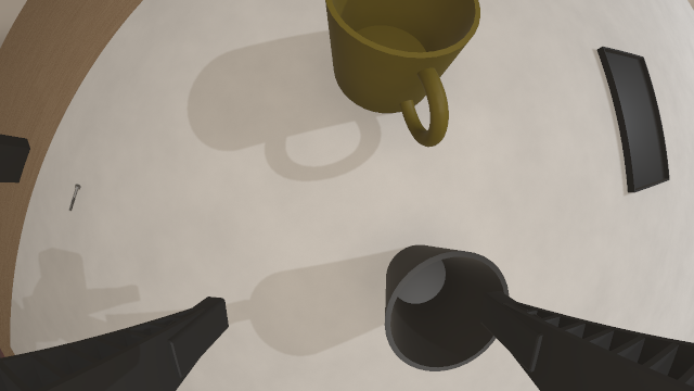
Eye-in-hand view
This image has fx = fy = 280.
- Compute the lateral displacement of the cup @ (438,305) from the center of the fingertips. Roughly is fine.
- Right: 65 millimeters.
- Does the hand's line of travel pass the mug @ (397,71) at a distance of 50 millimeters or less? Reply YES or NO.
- NO.
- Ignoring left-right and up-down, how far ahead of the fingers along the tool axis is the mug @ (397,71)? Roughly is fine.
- Around 30 millimeters.
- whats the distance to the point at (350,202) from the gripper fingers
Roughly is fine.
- Around 116 millimeters.
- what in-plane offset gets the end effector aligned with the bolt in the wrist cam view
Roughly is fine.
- Left: 304 millimeters, then up: 46 millimeters.
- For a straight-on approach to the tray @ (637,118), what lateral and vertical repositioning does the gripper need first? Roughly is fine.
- Right: 351 millimeters, then up: 141 millimeters.
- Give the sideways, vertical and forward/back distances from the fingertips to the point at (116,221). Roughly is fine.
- Left: 231 millimeters, then up: 23 millimeters, then forward: 105 millimeters.
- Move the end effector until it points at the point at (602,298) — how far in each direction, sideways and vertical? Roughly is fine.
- Right: 283 millimeters, then down: 68 millimeters.
